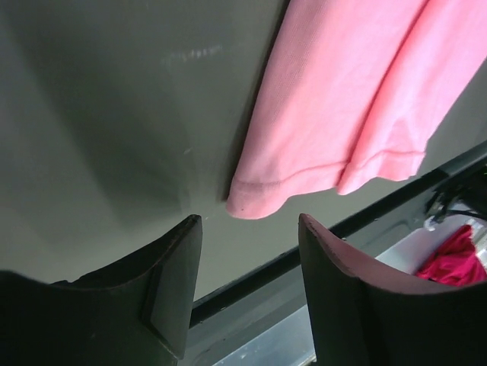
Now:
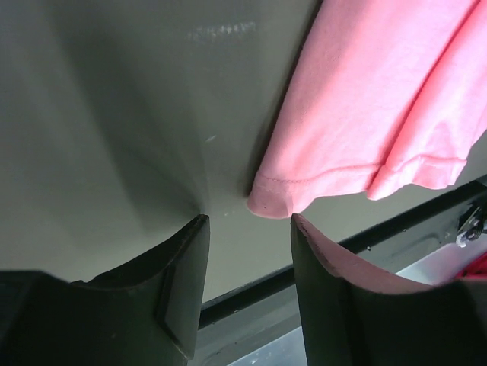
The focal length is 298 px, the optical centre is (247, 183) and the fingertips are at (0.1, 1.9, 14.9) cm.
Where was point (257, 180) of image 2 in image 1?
[233, 185]
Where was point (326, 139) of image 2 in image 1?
[295, 143]
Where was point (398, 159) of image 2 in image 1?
[362, 156]
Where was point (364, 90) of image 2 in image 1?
[325, 98]
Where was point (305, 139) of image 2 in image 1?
[275, 145]
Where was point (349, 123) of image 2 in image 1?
[314, 127]
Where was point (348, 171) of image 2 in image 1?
[317, 171]
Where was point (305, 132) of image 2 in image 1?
[275, 139]
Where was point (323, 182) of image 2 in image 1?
[295, 182]
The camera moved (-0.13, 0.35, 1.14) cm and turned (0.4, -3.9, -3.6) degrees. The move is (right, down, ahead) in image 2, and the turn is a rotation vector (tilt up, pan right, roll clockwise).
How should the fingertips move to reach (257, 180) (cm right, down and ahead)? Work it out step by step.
In image 1: (233, 185)
Lens distortion: small
Without the rotation = (233, 185) rotated by (-0.4, 3.9, 3.6) degrees = (253, 187)
Parallax in y = 187 − 180 = 7 px, too small to triangulate
Estimated depth ≈ 14.4 cm
Right of the camera = (x − centre x) × depth ÷ focal length = (257 − 247) × 14.4 ÷ 298 = 0.5 cm
Down from the camera = (y − centre y) × depth ÷ focal length = (180 − 183) × 14.4 ÷ 298 = -0.1 cm
Offset = (right, down, depth) − fingertips = (0.5, -0.1, 14.4) − (0.1, 1.9, 14.9) = (0.4, -2.0, -0.5) cm
Between the fingers? maybe
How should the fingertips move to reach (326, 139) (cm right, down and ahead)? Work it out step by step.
In image 1: (295, 143)
Lens distortion: small
Without the rotation = (295, 143) rotated by (-0.4, 3.9, 3.6) degrees = (318, 148)
Parallax in y = 148 − 139 = 9 px, too small to triangulate
Estimated depth ≈ 14.2 cm
Right of the camera = (x − centre x) × depth ÷ focal length = (326 − 247) × 14.2 ÷ 298 = 3.8 cm
Down from the camera = (y − centre y) × depth ÷ focal length = (139 − 183) × 14.2 ÷ 298 = -2.1 cm
Offset = (right, down, depth) − fingertips = (3.8, -2.1, 14.2) − (0.1, 1.9, 14.9) = (3.7, -4.0, -0.7) cm
Between the fingers? no
